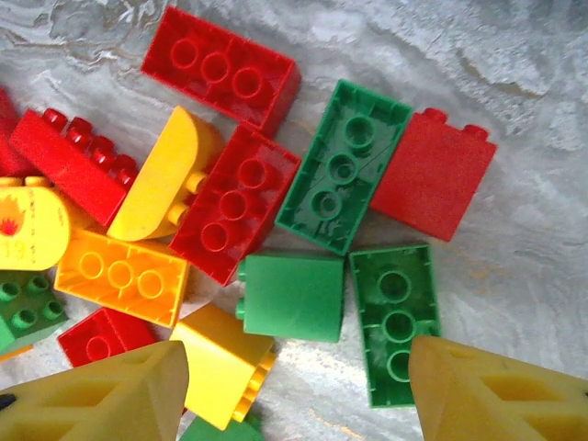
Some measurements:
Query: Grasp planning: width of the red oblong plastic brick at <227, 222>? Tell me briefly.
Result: In reality, the red oblong plastic brick at <227, 222> is 3.4 centimetres wide.
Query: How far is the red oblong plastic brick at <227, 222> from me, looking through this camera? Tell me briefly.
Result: From the lens, the red oblong plastic brick at <227, 222> is about 15.6 centimetres away.
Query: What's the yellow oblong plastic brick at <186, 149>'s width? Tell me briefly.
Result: The width of the yellow oblong plastic brick at <186, 149> is 2.2 centimetres.
